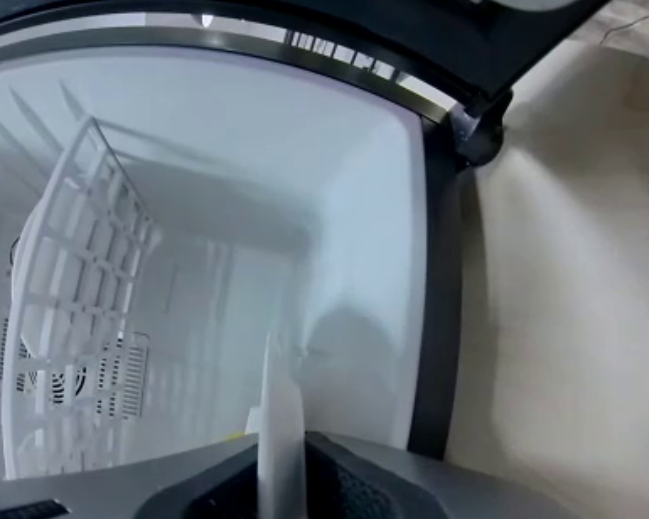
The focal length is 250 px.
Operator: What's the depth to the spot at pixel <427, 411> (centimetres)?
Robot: ~8.1 centimetres
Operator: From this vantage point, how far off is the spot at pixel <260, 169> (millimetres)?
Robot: ~158 millimetres
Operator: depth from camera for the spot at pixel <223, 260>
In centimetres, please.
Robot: ~26.3 centimetres
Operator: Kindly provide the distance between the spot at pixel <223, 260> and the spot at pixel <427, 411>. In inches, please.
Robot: ~9.5 inches
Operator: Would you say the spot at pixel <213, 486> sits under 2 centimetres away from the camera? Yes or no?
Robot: no
